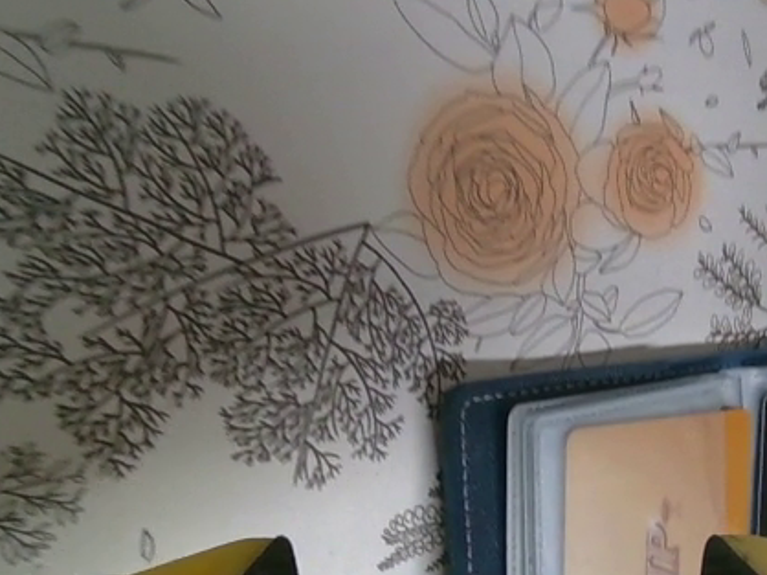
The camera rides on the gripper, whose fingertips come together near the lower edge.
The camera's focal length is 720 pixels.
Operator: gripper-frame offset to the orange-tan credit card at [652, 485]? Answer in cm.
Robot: 3.4 cm to the right, then 3.0 cm down, then 5.3 cm forward
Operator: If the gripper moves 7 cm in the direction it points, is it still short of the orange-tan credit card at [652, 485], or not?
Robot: no
